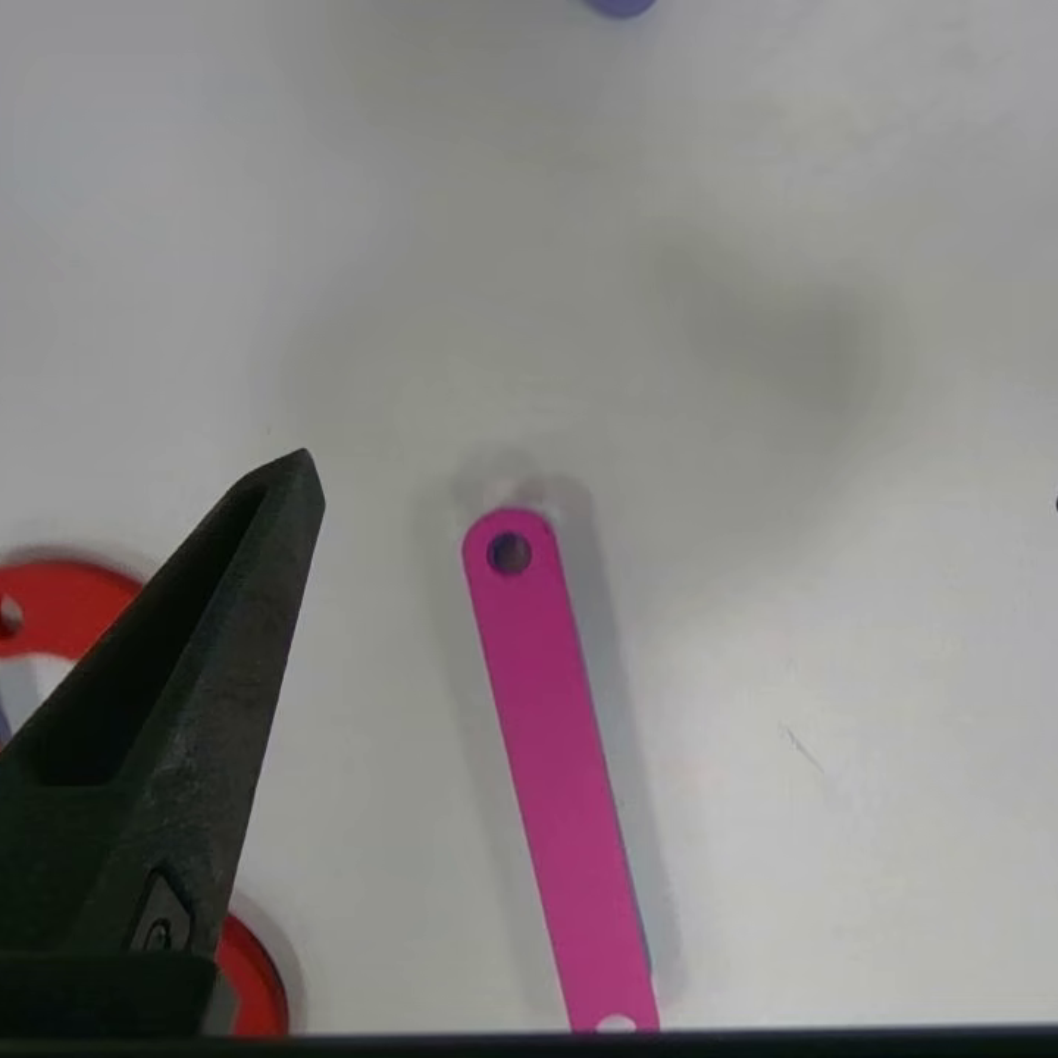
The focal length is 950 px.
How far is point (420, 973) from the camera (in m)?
0.224
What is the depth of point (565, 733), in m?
0.205
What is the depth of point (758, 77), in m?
0.198
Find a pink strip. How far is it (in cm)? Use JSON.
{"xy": [522, 600], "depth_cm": 20.0}
